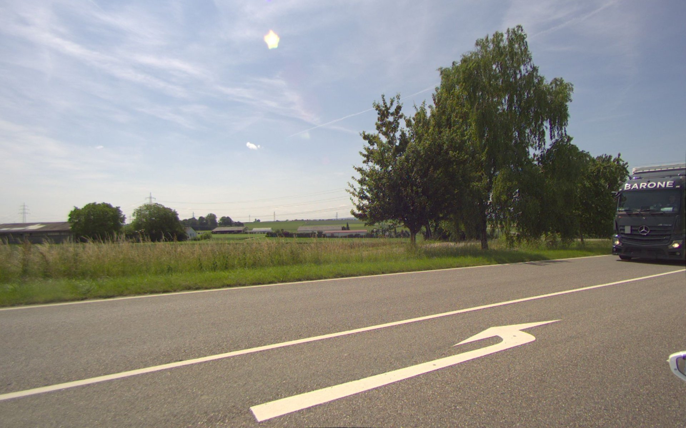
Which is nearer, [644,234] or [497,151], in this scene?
[644,234]

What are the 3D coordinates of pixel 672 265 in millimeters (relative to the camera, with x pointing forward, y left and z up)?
(12002, -11164, -1610)

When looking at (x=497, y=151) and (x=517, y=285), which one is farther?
(x=497, y=151)

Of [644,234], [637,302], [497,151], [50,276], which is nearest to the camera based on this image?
[637,302]

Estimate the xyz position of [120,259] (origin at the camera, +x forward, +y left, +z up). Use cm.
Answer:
(888, 567, -104)

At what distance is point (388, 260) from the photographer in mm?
11297

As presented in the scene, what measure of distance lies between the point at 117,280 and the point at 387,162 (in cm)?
1133

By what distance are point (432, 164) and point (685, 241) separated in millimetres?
10264

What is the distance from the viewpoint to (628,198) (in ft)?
52.7

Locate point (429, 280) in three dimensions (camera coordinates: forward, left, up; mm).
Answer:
(8682, -2076, -1514)

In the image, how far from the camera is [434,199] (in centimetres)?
1766

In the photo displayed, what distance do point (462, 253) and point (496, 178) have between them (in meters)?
9.31

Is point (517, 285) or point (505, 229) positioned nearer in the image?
point (517, 285)

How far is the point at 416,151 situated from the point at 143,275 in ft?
40.0

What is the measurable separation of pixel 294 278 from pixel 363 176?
31.7 feet

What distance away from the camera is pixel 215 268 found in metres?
9.31

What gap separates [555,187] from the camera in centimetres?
2140

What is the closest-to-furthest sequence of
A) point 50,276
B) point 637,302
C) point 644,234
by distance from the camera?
1. point 637,302
2. point 50,276
3. point 644,234

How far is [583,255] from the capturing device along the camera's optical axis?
1539cm

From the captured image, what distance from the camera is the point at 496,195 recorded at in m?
21.5

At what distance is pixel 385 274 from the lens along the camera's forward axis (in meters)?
9.60

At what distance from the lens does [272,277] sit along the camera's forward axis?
857cm

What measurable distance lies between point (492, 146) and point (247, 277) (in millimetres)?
19707
